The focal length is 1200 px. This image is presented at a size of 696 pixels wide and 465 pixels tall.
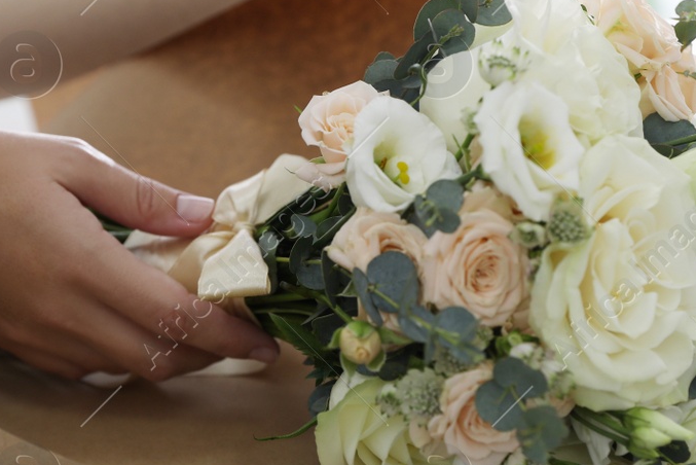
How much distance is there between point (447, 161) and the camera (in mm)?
512

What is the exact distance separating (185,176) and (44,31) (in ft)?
0.53

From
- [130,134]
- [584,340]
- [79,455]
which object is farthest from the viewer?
[130,134]

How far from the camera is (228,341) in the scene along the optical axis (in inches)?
24.9

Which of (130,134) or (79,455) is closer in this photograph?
(79,455)

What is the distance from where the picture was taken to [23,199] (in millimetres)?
605

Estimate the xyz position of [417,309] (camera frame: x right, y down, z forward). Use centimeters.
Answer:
(3, 3, 50)

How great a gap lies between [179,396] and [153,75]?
1.11 ft

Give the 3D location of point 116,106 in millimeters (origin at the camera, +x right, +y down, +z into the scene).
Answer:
(-177, -96, 909)

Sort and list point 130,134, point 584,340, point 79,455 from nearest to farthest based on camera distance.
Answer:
point 584,340 → point 79,455 → point 130,134

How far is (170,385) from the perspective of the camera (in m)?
0.67

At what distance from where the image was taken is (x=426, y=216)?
0.49 metres

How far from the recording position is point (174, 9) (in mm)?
883

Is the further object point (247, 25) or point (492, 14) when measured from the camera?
point (247, 25)

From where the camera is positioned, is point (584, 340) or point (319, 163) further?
point (319, 163)

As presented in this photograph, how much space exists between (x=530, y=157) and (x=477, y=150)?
2cm

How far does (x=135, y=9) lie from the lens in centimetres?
89

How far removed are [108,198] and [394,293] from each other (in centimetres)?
21

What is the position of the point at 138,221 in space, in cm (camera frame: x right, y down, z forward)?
(-12, -1, 66)

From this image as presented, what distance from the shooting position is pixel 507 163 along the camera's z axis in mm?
486

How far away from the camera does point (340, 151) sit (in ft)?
1.79
